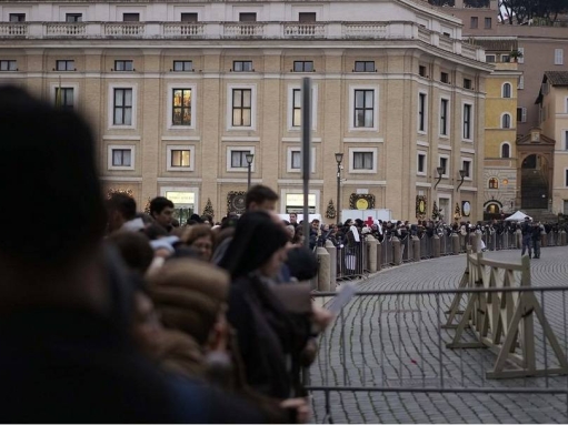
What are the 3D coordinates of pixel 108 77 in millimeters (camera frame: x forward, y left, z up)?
(66929, 11199, 8648)

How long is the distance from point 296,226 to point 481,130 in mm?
45456

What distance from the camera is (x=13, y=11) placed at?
69.6 meters

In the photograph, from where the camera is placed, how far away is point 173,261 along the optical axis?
3666 millimetres

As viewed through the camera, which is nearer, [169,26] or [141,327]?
[141,327]

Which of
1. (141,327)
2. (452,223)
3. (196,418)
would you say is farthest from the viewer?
(452,223)

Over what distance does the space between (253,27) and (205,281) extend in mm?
64075

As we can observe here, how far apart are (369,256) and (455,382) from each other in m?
23.9

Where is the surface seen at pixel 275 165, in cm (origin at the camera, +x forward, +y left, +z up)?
(6607, 56, 294)

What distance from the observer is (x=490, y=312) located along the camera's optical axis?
12676 millimetres

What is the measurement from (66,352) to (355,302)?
33.9ft

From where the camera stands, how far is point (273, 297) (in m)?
5.26

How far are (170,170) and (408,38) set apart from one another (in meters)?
17.1

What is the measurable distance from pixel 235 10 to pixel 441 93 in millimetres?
14820

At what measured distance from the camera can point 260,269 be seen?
5294 millimetres

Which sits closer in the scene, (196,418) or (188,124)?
(196,418)

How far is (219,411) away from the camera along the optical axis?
5.84 feet

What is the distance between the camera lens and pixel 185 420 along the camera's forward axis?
173 centimetres

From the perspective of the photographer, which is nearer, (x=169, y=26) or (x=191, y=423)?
(x=191, y=423)

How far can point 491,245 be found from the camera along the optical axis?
5607 centimetres

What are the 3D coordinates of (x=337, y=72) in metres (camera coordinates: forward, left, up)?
(65.98, -3.36, 8.81)

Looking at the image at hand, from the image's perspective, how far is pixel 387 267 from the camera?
3748 cm

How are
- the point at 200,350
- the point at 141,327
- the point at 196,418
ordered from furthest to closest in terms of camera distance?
the point at 200,350 → the point at 141,327 → the point at 196,418
